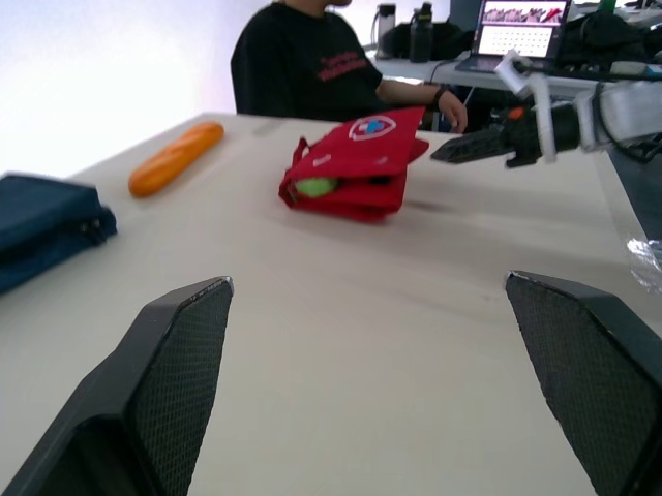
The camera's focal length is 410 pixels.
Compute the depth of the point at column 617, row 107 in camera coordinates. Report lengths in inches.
14.4 inches
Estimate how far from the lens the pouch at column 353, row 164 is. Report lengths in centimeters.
45.6 centimeters
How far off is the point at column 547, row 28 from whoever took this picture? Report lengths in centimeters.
137.7 centimeters
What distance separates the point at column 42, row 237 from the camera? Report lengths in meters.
0.394 meters
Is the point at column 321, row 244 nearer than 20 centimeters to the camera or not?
no
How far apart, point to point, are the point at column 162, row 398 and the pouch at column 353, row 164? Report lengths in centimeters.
41.2 centimeters
